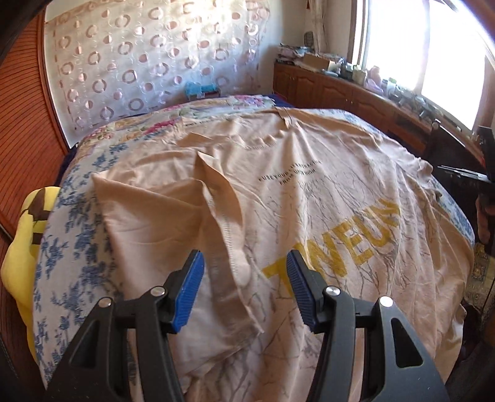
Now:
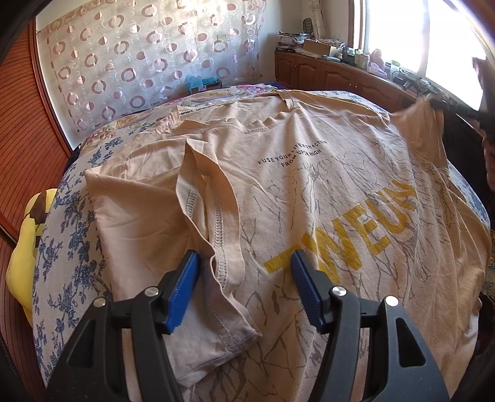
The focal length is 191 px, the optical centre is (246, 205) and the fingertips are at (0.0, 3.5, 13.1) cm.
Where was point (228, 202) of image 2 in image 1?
[235, 214]
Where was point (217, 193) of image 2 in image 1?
[225, 206]
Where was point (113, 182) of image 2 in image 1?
[123, 189]
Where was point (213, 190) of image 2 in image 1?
[221, 202]
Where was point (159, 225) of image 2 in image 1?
[171, 232]
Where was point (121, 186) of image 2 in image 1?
[131, 193]
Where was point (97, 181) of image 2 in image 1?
[106, 186]
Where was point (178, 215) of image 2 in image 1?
[189, 224]
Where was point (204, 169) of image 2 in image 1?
[214, 183]
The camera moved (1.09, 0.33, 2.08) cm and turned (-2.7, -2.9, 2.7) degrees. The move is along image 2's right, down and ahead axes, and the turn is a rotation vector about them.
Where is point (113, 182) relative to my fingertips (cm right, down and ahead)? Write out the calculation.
In image 1: (123, 189)
Lens distortion: too large to triangulate
Depth by eye ≈ 15.6 cm
Right of the camera ≈ -13.2 cm
Down from the camera ≈ -2.3 cm
From the fingertips = (right, down, depth) - fingertips = (-13.2, -2.3, 15.6) - (0.0, 3.5, 13.1) = (-13.2, -5.8, 2.5) cm
Between the fingers? no
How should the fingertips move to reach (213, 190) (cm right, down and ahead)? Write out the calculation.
In image 1: (221, 202)
Lens distortion: small
Without the rotation = (221, 202) rotated by (2.7, 2.9, -2.7) degrees = (230, 194)
Shift in x = 230 - 213 = 17 px
Pixels from centre = 230 - 246 = -16 px
Depth = (focal length · move right - pixels from centre · move ahead) / shift = (191 · 1.09 - (-16) · 2.08) / 17 = (208.19 - (-33.28)) / 17 = 241.47 / 17 = 14.2 cm
Right of the camera = (x - centre x) · depth / focal length = (213 - 246) · 14.2 / 191 = -2.5 cm
Down from the camera = (y - centre y) · depth / focal length = (190 - 205) · 14.2 / 191 = -1.1 cm
From the fingertips = (right, down, depth) - fingertips = (-2.5, -1.1, 14.2) - (0.0, 3.5, 13.1) = (-2.5, -4.6, 1.1) cm
Between the fingers? no
